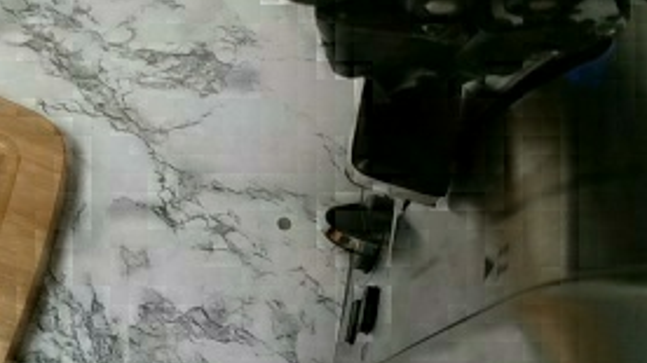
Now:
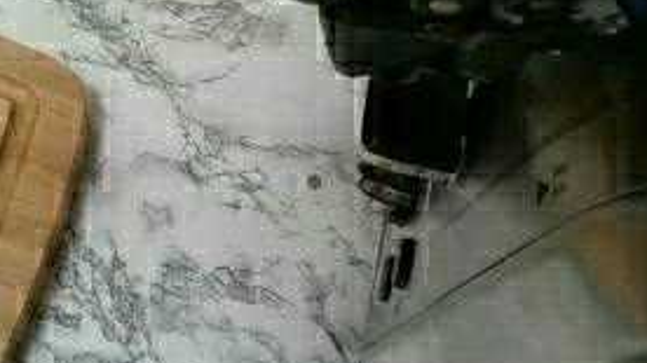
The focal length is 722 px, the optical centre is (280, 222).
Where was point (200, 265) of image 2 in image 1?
[176, 307]
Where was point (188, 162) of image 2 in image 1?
[164, 207]
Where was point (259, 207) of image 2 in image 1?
[231, 248]
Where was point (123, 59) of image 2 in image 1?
[99, 107]
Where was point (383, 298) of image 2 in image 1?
[350, 340]
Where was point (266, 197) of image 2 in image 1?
[238, 239]
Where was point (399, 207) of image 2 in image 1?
[364, 256]
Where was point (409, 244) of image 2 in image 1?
[373, 292]
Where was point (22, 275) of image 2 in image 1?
[5, 323]
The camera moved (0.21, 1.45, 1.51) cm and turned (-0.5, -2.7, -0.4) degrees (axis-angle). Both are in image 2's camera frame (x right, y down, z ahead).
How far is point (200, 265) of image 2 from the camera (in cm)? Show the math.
Same point in image 1: (176, 307)
Lens distortion: small
Corrected for the turn = (176, 307) rotated by (0.5, 2.7, 0.4) degrees = (210, 300)
Shift in y = 300 − 265 = 35 px
Pixels from centre = 300 − 222 = 78 px
Depth = (focal length × move down − pixels from centre × move ahead) / shift = (722 × 1.45 − 78 × 1.51) / 35 = (1046.9 − 117.78) / 35 = 929.12 / 35 = 26.5 cm
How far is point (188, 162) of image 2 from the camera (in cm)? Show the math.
Same point in image 1: (164, 207)
Lens distortion: small
Corrected for the turn = (164, 207) rotated by (0.5, 2.7, 0.4) degrees = (199, 200)
Shift in y = 200 − 162 = 38 px
Pixels from centre = 200 − 222 = -22 px
Depth = (focal length × move down − pixels from centre × move ahead) / shift = (722 × 1.45 − (-22) × 1.51) / 38 = (1046.9 − (-33.22)) / 38 = 1080.12 / 38 = 28.4 cm
